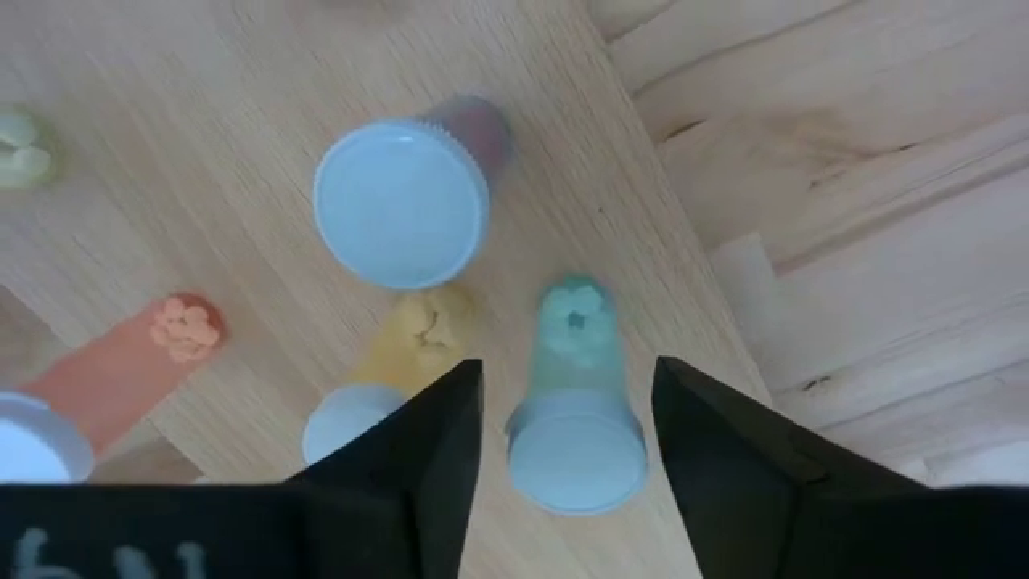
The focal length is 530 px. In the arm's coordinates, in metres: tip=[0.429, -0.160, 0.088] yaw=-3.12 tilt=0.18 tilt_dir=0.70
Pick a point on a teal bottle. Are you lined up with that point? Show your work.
Teal bottle: at (574, 399)
Where the gripper would land: (573, 378)
Error right in the picture ≈ 0.000 m
Error up in the picture ≈ 0.004 m
Picture right, in the arm's axes = (cos(yaw), sin(yaw)) = (cos(-3.12), sin(-3.12)) = (-1.000, -0.022)
Picture up, in the arm's axes = (-sin(yaw), cos(yaw)) = (0.022, -1.000)
Move = error right · picture right + error up · picture up = 0.000 · (-1.000, -0.022) + 0.004 · (0.022, -1.000) = (0.000, -0.004) m
Target = tip + move = (0.429, -0.160) + (0.000, -0.004) = (0.429, -0.164) m
Length of the move = √(0.000² + (-0.004)²) = 0.004 m
Lined up (within 0.02 m)? 0.004 < 0.02, so yes
